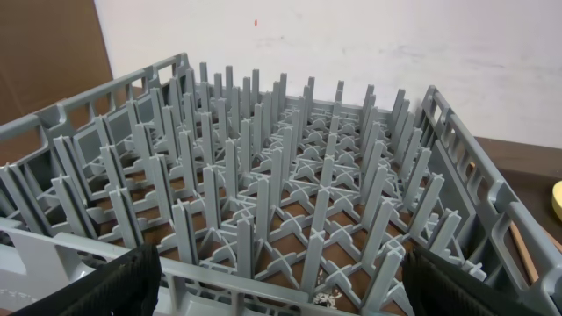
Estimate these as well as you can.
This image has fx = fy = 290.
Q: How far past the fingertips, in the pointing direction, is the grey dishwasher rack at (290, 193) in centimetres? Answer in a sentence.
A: The remaining forward travel before the fingers are even with the grey dishwasher rack at (290, 193) is 23.9 cm.
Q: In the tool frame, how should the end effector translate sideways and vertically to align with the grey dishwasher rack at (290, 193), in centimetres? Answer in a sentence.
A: To center the grey dishwasher rack at (290, 193) on the tool axis, the gripper moves 0.9 cm to the right and 12.9 cm down.
